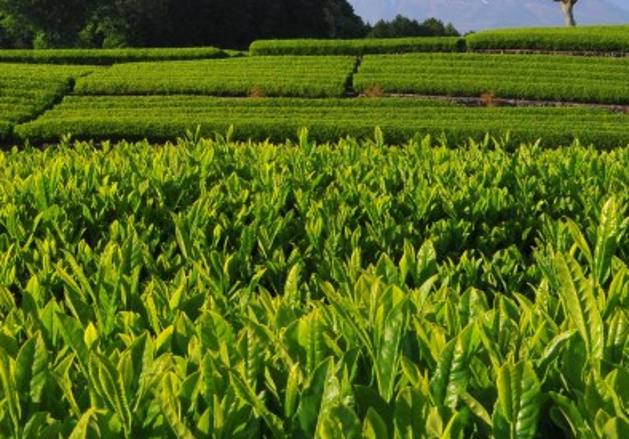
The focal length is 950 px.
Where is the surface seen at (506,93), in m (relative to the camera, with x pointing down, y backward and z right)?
(-3.47, -25.86, 5.29)

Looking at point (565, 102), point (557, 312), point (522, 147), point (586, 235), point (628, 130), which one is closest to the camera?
point (557, 312)

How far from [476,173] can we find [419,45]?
27.7m

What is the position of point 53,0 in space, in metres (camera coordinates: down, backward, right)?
(-11.97, -53.65, -14.21)

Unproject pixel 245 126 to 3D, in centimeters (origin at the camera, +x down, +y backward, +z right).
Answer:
(-201, -2089, -149)

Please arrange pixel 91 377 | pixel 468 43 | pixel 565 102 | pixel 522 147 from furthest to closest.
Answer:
pixel 468 43 > pixel 565 102 > pixel 522 147 > pixel 91 377

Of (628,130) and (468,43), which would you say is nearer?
(628,130)

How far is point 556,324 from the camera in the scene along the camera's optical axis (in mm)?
2514

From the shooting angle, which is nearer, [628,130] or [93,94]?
[628,130]

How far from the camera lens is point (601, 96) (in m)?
24.8

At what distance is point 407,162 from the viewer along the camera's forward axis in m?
7.25

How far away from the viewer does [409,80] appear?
89.7 feet

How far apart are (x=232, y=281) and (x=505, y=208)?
2.12m

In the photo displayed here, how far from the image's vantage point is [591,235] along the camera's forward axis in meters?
5.47

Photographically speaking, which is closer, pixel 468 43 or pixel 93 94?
pixel 93 94

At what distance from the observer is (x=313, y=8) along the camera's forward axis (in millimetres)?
67498

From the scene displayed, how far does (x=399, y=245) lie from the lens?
5.53 m

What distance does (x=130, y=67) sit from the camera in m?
32.1

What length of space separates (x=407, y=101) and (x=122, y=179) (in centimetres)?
1924

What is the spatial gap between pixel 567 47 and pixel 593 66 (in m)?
3.23

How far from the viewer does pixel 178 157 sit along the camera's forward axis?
742 centimetres

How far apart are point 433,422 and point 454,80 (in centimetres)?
2587

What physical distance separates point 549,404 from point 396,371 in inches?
13.9
